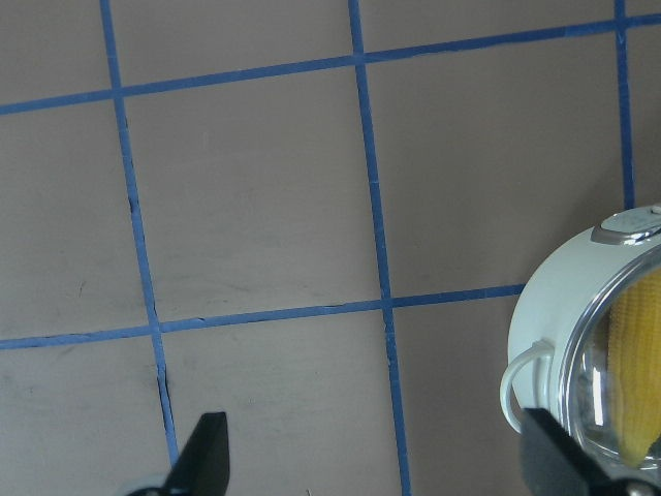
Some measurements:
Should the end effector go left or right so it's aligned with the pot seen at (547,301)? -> right
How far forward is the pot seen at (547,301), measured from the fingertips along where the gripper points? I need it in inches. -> 9.0 in
